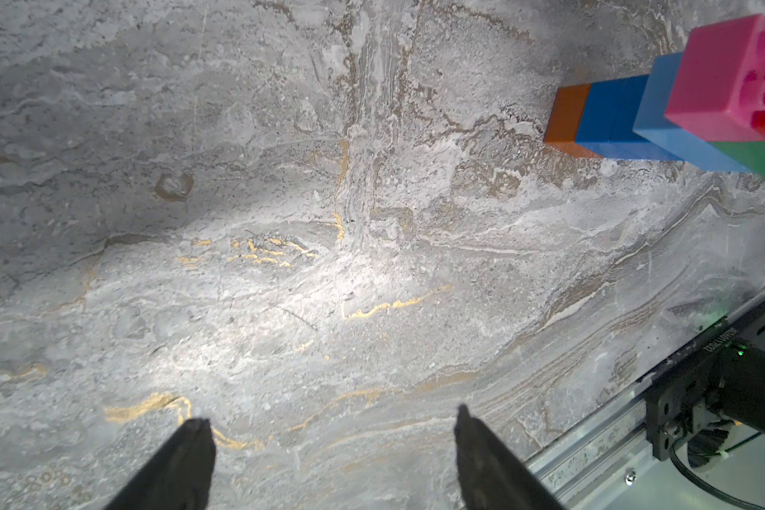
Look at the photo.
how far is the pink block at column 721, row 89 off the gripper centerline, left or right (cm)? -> Right 13.3 centimeters.
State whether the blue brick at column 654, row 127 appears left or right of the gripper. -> Right.
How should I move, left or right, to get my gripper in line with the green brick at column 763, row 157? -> Right.
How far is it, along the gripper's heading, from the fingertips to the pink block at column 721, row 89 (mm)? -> About 73 millimeters.
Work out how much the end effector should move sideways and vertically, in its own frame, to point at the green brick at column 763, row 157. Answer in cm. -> Right 17.2 centimeters, up 4.4 centimeters.
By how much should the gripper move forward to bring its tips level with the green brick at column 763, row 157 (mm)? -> About 84 millimeters.
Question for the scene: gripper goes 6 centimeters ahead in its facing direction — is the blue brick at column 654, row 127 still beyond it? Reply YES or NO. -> YES.
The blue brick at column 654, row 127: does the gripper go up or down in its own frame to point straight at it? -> Up.
